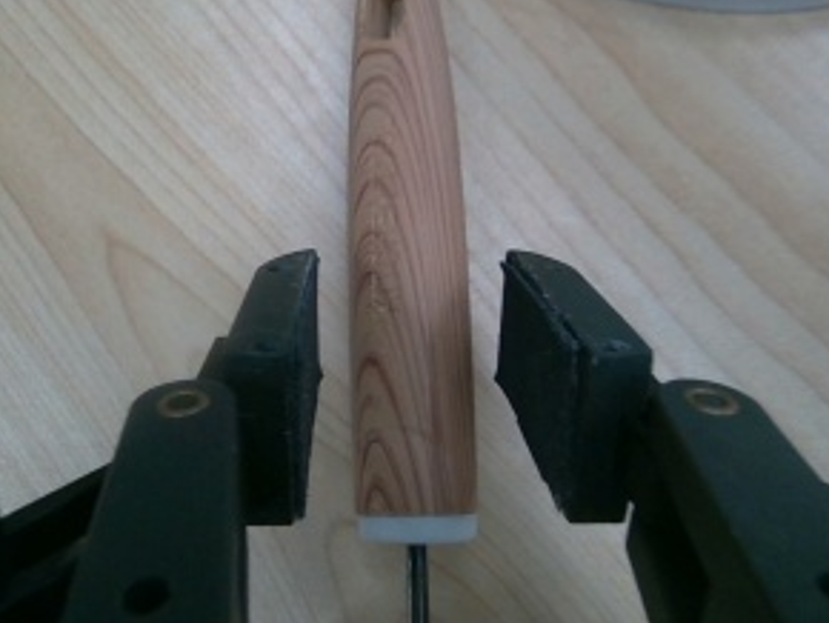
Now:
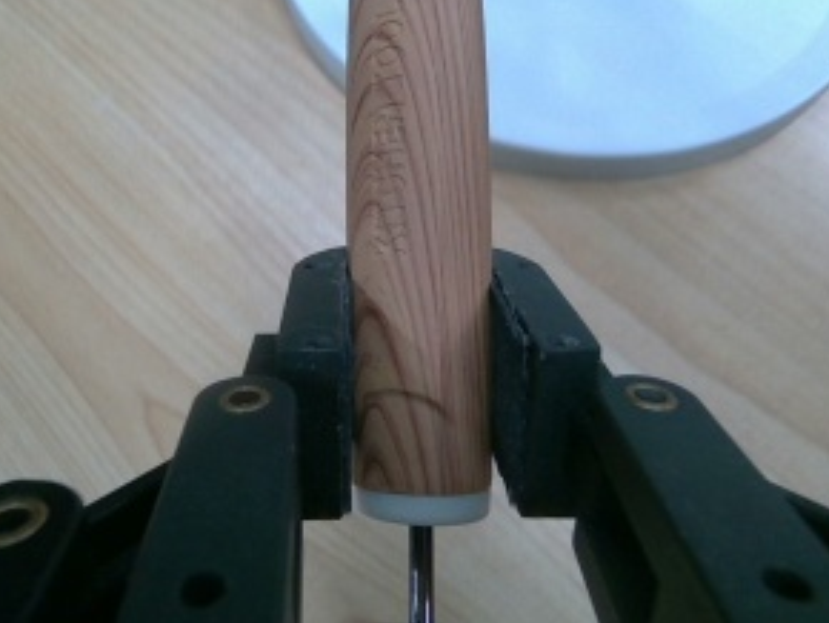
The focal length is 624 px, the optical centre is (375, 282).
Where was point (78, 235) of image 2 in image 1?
[30, 26]
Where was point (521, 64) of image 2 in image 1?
out of view
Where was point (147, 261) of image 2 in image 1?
[117, 66]
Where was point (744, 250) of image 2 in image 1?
out of view
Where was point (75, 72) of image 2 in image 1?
out of view
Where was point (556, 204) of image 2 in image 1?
[650, 37]
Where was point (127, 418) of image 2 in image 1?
[84, 260]
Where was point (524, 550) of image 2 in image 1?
hidden
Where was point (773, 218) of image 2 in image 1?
out of view
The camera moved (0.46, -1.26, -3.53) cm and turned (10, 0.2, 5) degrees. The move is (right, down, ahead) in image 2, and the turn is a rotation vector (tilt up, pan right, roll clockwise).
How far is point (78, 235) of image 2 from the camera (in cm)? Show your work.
In image 1: (30, 26)
Lens distortion: small
With the camera's turn undone = (30, 26) rotated by (-10, -0.2, -5) degrees = (29, 174)
Parallax in y = 174 - 235 = -61 px
Pixels from centre = 174 - 282 = -108 px
Depth = (focal length · move down - pixels from centre · move ahead) / parallax = (624 · (-1.26) - (-108) · (-3.53)) / (-61) = (-786.24 - 381.24) / (-61) = -1167.48 / (-61) = 19.1 cm
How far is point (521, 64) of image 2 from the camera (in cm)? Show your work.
In image 1: out of view, so can't triangulate
Depth by eye ≈ 19.2 cm
